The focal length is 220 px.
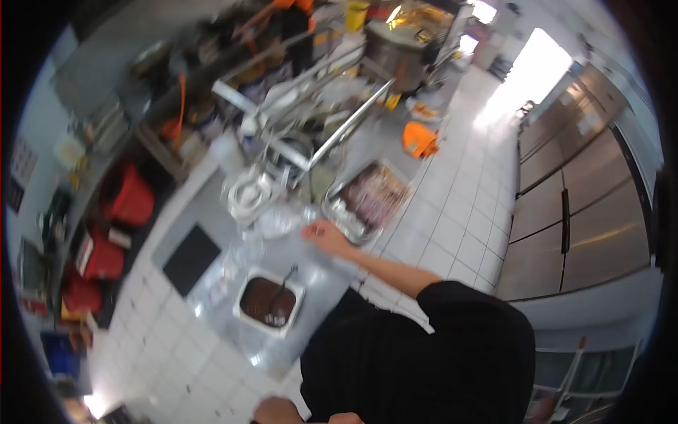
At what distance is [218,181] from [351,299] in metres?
0.676

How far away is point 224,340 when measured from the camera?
0.626m

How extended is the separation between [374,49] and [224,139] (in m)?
0.855

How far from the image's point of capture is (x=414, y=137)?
0.887m

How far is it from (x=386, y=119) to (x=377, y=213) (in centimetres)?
55.7

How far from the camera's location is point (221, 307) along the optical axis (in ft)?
1.962

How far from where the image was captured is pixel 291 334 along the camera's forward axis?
0.595 meters

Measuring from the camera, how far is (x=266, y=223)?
0.696 metres

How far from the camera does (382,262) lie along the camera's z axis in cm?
50.3

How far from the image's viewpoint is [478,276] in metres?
1.598

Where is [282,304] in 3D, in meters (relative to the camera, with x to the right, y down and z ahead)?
(-0.171, 0.266, 0.609)

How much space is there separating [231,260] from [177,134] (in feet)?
4.495

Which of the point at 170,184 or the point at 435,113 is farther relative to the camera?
the point at 170,184

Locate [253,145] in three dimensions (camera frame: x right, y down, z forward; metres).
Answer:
(-0.335, -0.286, 0.782)

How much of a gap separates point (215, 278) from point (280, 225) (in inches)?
12.01

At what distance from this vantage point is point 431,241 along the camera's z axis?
5.554 feet

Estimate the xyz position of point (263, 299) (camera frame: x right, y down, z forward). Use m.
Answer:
(-0.226, 0.247, 0.595)

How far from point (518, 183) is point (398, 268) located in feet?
8.497

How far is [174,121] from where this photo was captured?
1174 mm
